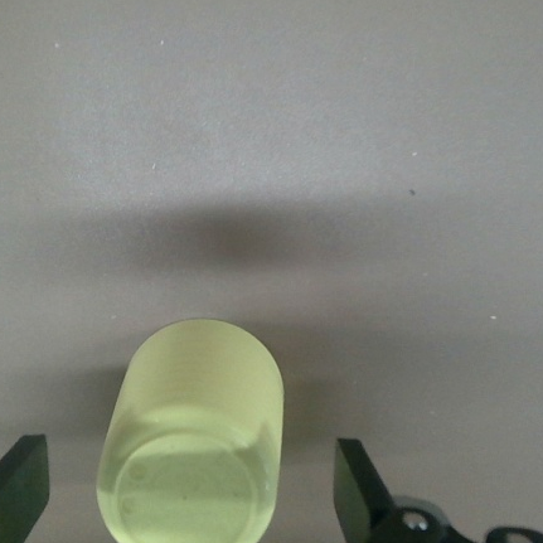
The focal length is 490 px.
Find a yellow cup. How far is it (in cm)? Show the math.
Location: (188, 478)
Edges: (108, 429), (278, 463)
Apparent size = √((278 - 108)² + (463 - 429)²) = 173 px
True size ≈ 5.6 cm
Depth = focal length × true size / apparent size = 490 × 5.6 / 173 = 15.9 cm
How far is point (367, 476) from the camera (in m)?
0.124
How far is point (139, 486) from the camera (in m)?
0.147
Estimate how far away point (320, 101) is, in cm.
21.4
